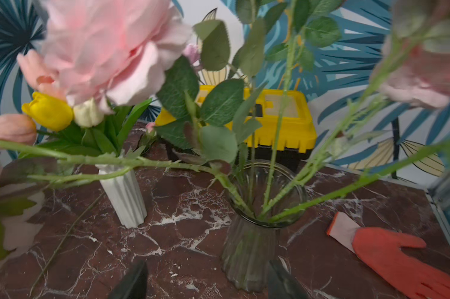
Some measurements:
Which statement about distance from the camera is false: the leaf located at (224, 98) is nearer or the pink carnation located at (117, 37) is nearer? the leaf is nearer
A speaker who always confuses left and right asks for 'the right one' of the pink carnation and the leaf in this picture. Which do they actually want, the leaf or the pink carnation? the pink carnation
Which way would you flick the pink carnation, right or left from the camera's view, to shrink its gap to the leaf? right
